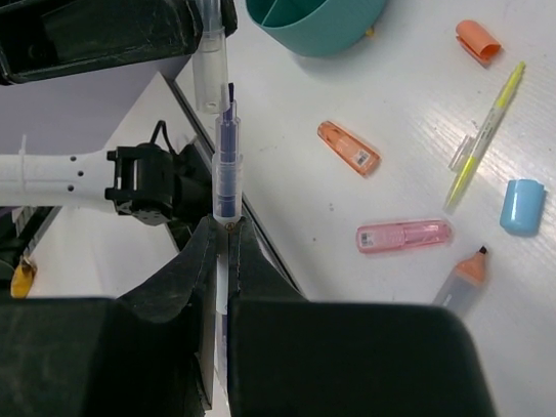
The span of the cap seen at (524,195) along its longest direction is five centimetres.
